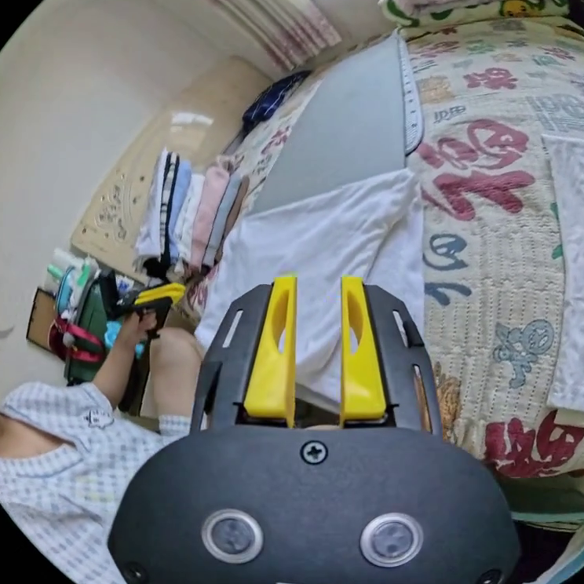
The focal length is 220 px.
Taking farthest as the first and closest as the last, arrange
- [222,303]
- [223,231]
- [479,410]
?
[223,231] > [222,303] > [479,410]

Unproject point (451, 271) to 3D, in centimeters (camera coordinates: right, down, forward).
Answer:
(28.5, -3.7, 32.9)

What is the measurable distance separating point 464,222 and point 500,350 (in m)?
0.256

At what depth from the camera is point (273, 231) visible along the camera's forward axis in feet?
2.298

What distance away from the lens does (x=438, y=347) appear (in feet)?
0.996

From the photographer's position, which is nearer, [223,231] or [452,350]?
[452,350]

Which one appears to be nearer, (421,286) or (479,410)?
(479,410)

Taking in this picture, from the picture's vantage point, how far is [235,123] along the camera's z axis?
7.116 ft

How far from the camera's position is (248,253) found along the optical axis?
75.2 centimetres

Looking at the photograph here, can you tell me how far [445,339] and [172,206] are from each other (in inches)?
42.64

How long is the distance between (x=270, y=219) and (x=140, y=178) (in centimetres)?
191.1

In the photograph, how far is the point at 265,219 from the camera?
2.472 ft

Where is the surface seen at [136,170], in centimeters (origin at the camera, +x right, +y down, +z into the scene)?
(-155.0, -114.3, 167.7)

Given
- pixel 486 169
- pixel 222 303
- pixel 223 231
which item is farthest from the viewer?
pixel 223 231

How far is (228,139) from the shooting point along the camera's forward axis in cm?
219.2

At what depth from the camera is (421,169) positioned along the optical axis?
438 millimetres

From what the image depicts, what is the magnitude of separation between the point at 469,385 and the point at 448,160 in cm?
50.2

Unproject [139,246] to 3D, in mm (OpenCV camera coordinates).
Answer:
(-622, -176, 775)

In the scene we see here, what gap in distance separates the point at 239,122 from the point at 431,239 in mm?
2824

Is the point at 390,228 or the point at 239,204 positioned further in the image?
the point at 239,204

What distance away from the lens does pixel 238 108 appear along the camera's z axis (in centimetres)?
211.9

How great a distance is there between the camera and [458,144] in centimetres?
37.9

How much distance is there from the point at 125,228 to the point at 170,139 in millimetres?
1036
